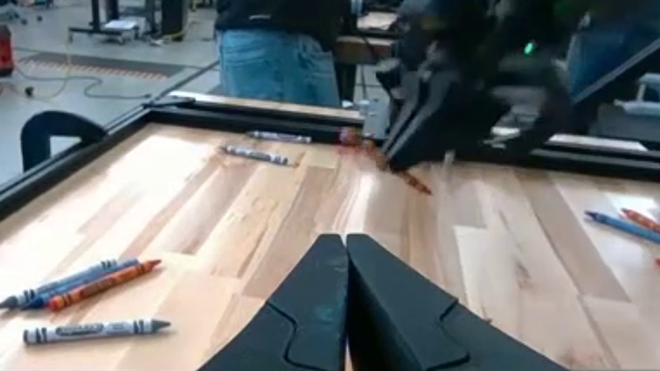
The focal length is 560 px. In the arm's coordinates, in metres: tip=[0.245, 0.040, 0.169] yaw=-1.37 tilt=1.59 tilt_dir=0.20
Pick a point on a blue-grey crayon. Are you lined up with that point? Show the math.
Blue-grey crayon: at (56, 288)
Going straight down, the gripper lands: below the image
Gap right in the image ≈ -0.175 m
Gap up in the image ≈ 0.257 m
Image right, in the arm's axes = (cos(yaw), sin(yaw)) = (cos(-1.37), sin(-1.37)) = (0.199, -0.980)
Image up, in the arm's axes = (-sin(yaw), cos(yaw)) = (0.980, 0.199)
Move = gap right × image right + gap up × image up = -0.175 × (0.199, -0.980) + 0.257 × (0.980, 0.199) = (0.217, 0.223) m
Target = tip + move = (0.245, 0.040) + (0.217, 0.223) = (0.462, 0.263) m
Length of the move = √(0.217² + 0.223²) = 0.311 m
Lined up (within 0.02 m)? 0.311 ≥ 0.02, so no
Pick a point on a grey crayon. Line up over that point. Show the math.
Grey crayon: at (141, 326)
Going straight down, the gripper lands: below the image
Gap right in the image ≈ -0.105 m
Gap up in the image ≈ 0.223 m
Image right, in the arm's axes = (cos(yaw), sin(yaw)) = (cos(-1.37), sin(-1.37)) = (0.199, -0.980)
Image up, in the arm's axes = (-sin(yaw), cos(yaw)) = (0.980, 0.199)
Move = gap right × image right + gap up × image up = -0.105 × (0.199, -0.980) + 0.223 × (0.980, 0.199) = (0.198, 0.147) m
Target = tip + move = (0.245, 0.040) + (0.198, 0.147) = (0.443, 0.187) m
Length of the move = √(0.198² + 0.147²) = 0.247 m
Lined up before the move (within 0.02 m)? 0.247 ≥ 0.02, so no
